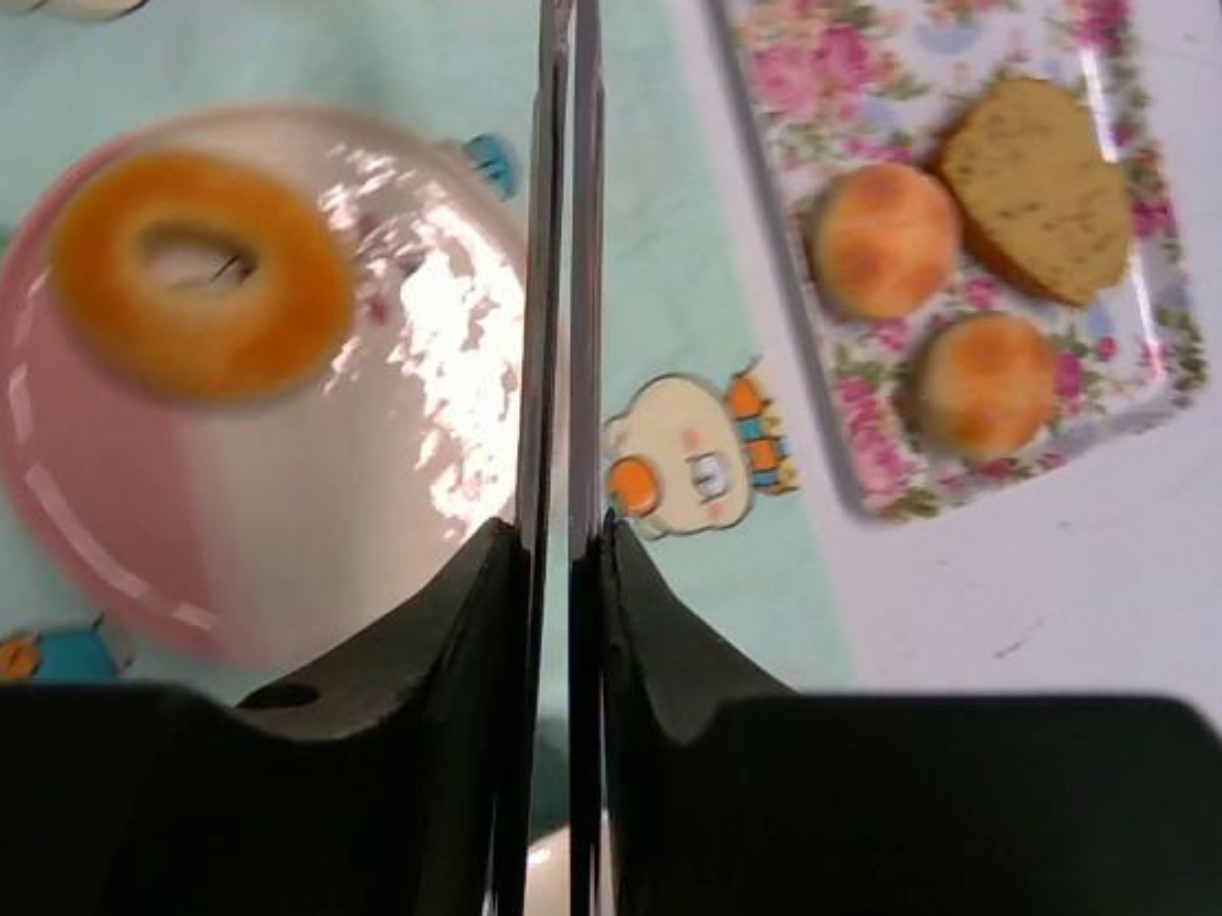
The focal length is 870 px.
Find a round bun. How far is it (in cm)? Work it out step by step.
Position in the image: (214, 344)
Edge pixels: (100, 175), (301, 376)
Size in pixels = √((301 - 100)² + (376 - 175)²) = 284 px
Real size ≈ 8.9 cm
Depth = focal length · real size / size in pixels = 870 · 8.9 / 284 = 27.3 cm
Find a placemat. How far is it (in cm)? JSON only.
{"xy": [25, 67], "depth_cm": 29.9}
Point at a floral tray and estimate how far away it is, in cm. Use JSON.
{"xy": [875, 14], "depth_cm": 39.2}
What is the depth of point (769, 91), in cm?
37.9
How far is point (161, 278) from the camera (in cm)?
27.8
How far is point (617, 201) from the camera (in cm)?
36.1
